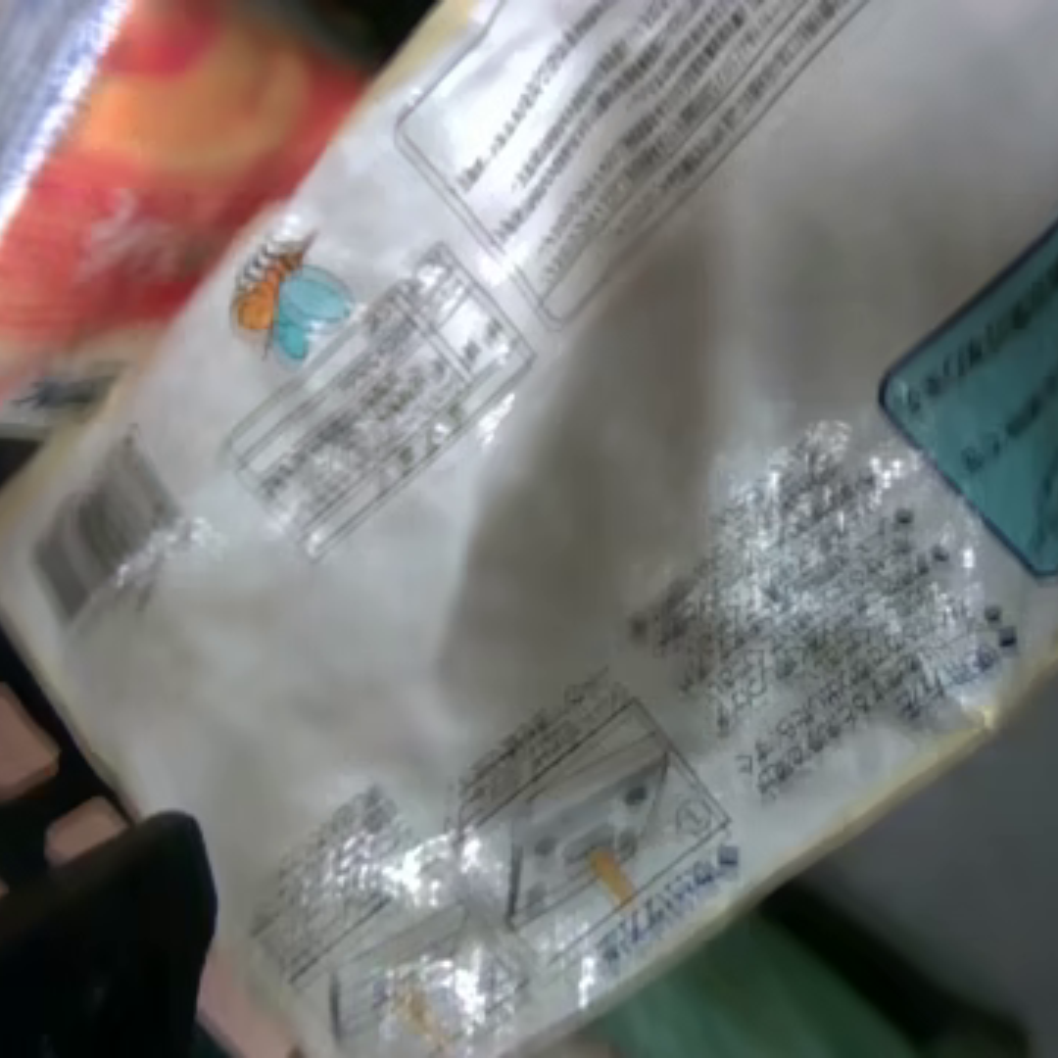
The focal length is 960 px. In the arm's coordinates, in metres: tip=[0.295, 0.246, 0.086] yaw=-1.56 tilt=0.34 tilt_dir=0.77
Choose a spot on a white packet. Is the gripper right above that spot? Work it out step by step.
White packet: at (548, 562)
Going straight down, the gripper lands at: (699, 770)
Gap right in the image ≈ -0.020 m
Gap up in the image ≈ 0.024 m
Image right, in the arm's axes = (cos(yaw), sin(yaw)) = (cos(-1.56), sin(-1.56)) = (0.011, -1.000)
Image up, in the arm's axes = (-sin(yaw), cos(yaw)) = (1.000, 0.011)
Move = gap right × image right + gap up × image up = -0.020 × (0.011, -1.000) + 0.024 × (1.000, 0.011) = (0.024, 0.020) m
Goal = tip + move = (0.295, 0.246) + (0.024, 0.020) = (0.319, 0.266) m
Distance to move = √(0.024² + 0.020²) = 0.031 m
Lined up (within 0.02 m)? 0.031 ≥ 0.02, so no
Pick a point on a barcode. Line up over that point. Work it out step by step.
Barcode: at (116, 515)
Going straight down, the gripper lands at: (699, 770)
Gap right in the image ≈ -0.083 m
Gap up in the image ≈ 0.027 m
Image right, in the arm's axes = (cos(yaw), sin(yaw)) = (cos(-1.56), sin(-1.56)) = (0.011, -1.000)
Image up, in the arm's axes = (-sin(yaw), cos(yaw)) = (1.000, 0.011)
Move = gap right × image right + gap up × image up = -0.083 × (0.011, -1.000) + 0.027 × (1.000, 0.011) = (0.026, 0.083) m
Goal = tip + move = (0.295, 0.246) + (0.026, 0.083) = (0.321, 0.329) m
Distance to move = √(0.026² + 0.083²) = 0.087 m
Lined up to begin with (within 0.02 m)? 0.087 ≥ 0.02, so no
